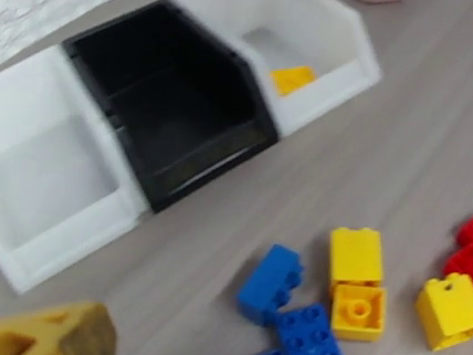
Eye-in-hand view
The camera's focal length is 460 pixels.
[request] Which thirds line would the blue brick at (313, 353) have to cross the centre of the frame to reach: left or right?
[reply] left
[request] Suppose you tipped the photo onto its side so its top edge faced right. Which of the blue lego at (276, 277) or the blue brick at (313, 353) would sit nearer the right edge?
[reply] the blue lego
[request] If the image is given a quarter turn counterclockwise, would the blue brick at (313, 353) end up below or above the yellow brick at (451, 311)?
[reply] below
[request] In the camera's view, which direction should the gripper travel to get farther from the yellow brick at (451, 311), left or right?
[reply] left
